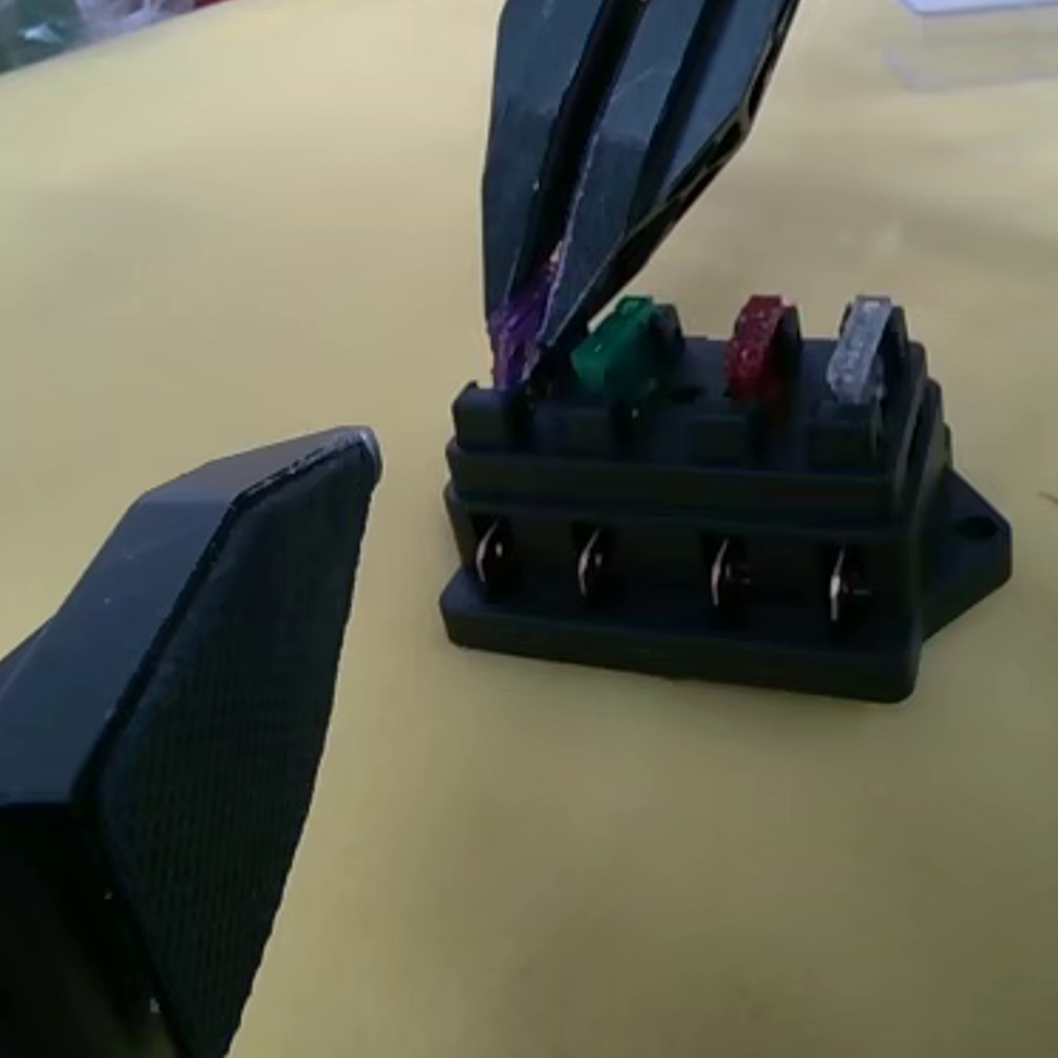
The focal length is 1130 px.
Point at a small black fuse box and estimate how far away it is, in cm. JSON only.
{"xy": [741, 511], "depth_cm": 14.7}
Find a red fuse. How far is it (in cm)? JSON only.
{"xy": [767, 336], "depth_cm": 15.3}
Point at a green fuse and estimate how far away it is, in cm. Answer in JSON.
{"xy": [622, 355], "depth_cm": 15.4}
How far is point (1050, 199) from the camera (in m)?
0.27
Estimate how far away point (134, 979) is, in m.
0.06
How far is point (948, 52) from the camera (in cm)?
33.9
